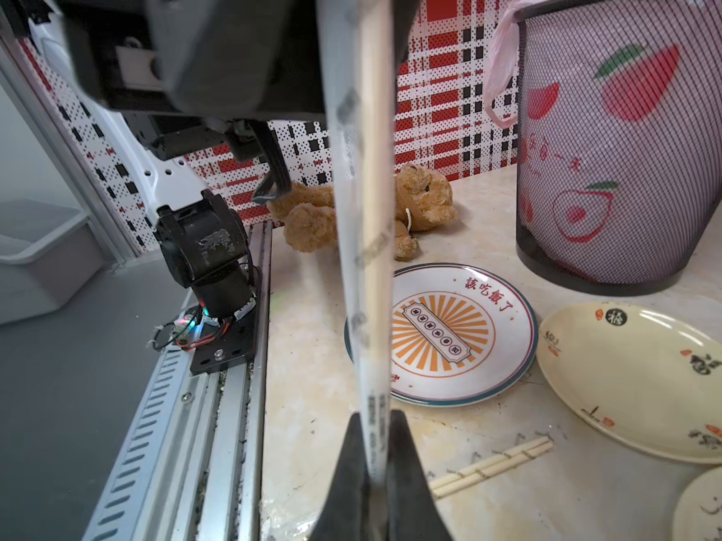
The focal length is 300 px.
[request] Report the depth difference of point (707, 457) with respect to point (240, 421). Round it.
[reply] -11 centimetres.
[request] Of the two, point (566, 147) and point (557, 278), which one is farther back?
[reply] Point (557, 278).
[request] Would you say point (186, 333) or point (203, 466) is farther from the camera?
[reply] Point (186, 333).
